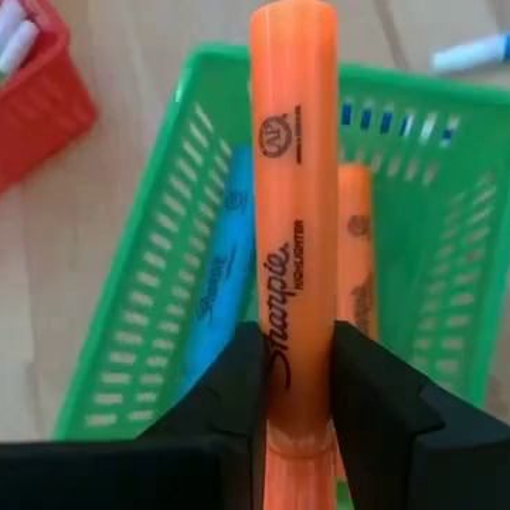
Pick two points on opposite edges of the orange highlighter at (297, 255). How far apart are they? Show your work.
Real size ≈ 1.5 cm
Edges: (257, 255), (335, 255)
Size in the image = 335 − 257 = 78 px
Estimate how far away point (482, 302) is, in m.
0.130
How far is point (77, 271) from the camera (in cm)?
20.9
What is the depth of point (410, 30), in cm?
21.1
